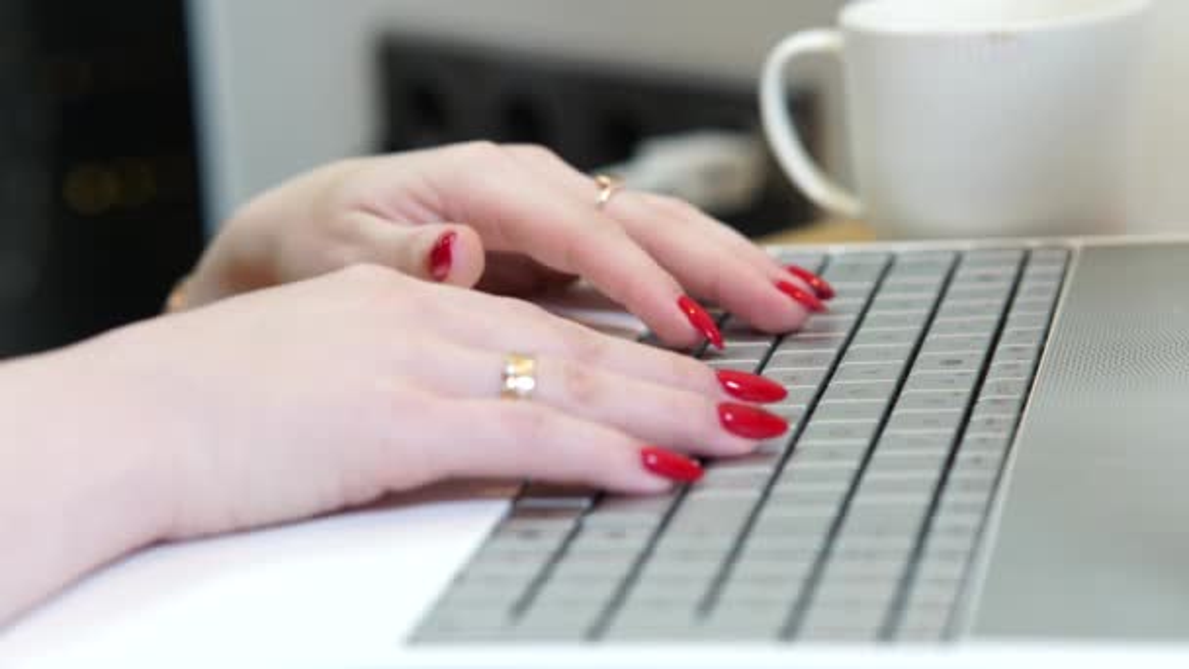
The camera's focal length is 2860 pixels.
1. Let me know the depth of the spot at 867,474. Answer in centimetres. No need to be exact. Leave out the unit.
72
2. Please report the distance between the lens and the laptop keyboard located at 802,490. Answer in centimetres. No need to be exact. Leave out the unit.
71
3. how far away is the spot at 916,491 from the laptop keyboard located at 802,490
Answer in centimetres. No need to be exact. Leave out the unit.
3
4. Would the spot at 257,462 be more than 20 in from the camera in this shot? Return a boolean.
true
